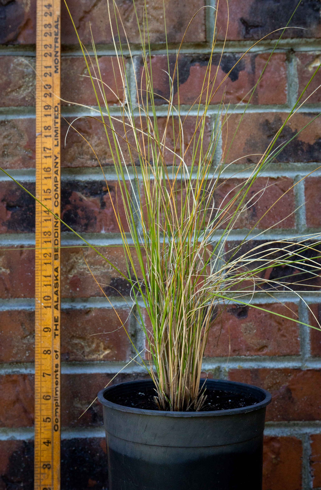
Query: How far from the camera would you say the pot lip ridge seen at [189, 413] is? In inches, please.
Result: 20.5
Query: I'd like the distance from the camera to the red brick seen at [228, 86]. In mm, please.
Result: 775
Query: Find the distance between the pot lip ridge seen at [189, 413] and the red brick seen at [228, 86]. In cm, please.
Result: 46.1
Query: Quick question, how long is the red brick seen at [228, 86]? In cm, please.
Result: 20.3
